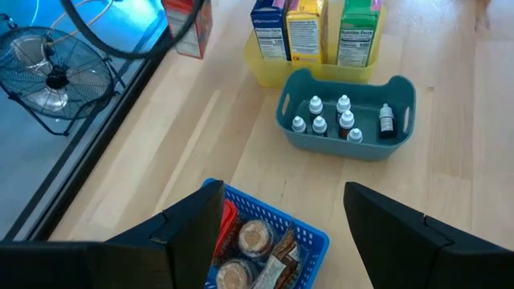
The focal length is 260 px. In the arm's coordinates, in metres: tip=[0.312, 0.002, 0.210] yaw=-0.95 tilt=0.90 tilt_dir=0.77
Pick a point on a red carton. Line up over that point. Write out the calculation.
Red carton: pixel (201, 30)
Where the gripper would land: (302, 256)
Gap right in the picture ≈ -0.111 m
Gap up in the picture ≈ 0.280 m
Picture right, in the arm's axes = (cos(yaw), sin(yaw)) = (cos(-0.95), sin(-0.95)) = (0.582, -0.813)
Picture up, in the arm's axes = (-sin(yaw), cos(yaw)) = (0.813, 0.582)
Move = gap right * picture right + gap up * picture up = -0.111 * (0.582, -0.813) + 0.280 * (0.813, 0.582) = (0.163, 0.253) m
Goal = tip + move = (0.312, 0.002) + (0.163, 0.253) = (0.475, 0.255) m
Length of the move = sqrt(0.163^2 + 0.253^2) = 0.301 m
Lined up to begin with (within 0.02 m)? 0.301 >= 0.02, so no
